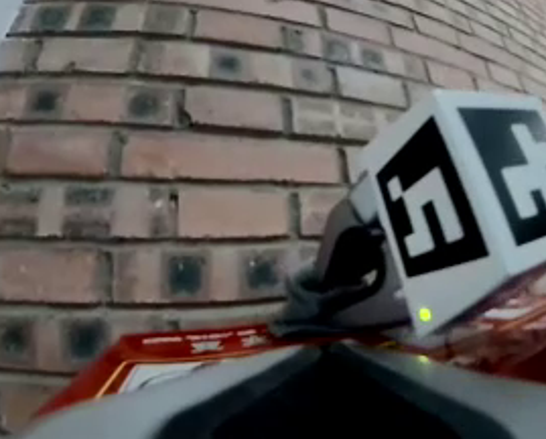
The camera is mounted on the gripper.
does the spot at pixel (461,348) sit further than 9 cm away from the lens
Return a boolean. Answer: true
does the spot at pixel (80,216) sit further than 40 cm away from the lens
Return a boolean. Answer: false
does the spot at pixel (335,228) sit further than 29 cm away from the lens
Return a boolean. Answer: false
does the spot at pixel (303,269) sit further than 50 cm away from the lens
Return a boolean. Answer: false
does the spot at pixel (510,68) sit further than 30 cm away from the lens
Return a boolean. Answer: true
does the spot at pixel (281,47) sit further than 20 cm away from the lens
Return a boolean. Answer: true
